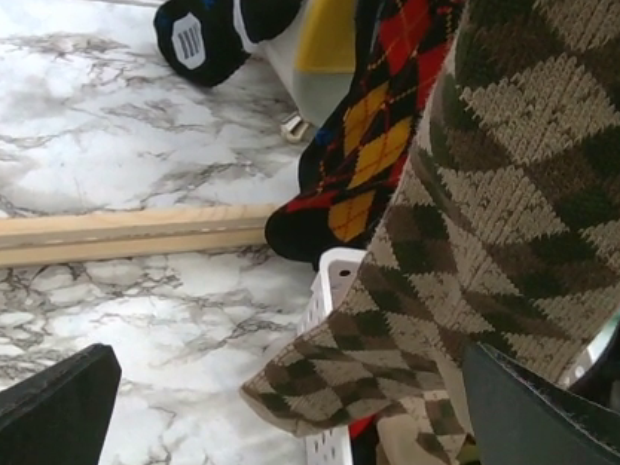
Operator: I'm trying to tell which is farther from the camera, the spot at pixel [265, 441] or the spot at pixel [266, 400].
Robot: The spot at pixel [265, 441] is further.
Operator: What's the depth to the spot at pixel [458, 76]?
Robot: Roughly 12.2 cm.
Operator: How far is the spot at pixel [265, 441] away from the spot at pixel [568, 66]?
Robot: Straight line: 32.9 cm.
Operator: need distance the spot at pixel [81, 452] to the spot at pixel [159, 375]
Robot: Roughly 27.5 cm.
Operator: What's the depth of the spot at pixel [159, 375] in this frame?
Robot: Roughly 38.7 cm from the viewpoint.
